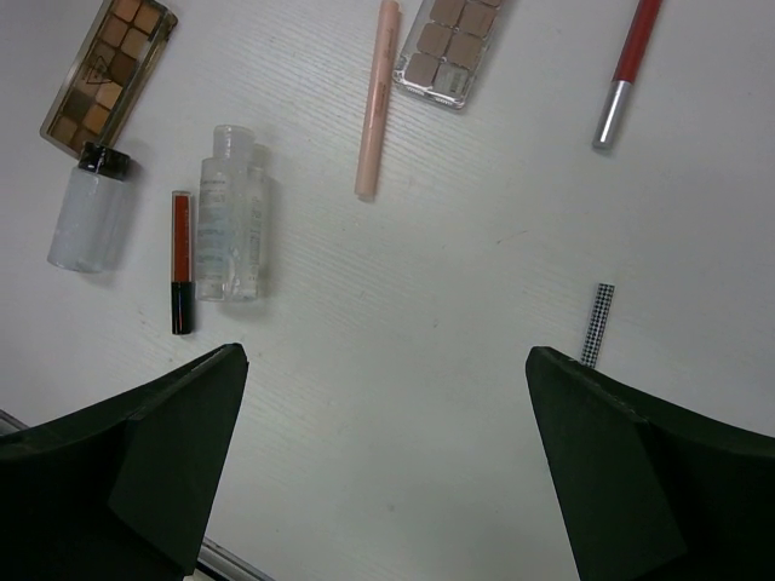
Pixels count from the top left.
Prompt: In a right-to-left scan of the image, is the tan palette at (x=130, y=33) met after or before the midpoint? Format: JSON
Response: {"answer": "after"}

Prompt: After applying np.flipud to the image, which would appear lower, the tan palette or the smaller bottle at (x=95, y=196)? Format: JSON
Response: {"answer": "the tan palette"}

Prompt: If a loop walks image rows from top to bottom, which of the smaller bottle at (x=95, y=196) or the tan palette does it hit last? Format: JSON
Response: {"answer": "the smaller bottle"}

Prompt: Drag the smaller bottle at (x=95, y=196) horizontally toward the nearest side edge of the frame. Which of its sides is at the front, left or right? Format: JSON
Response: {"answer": "left"}

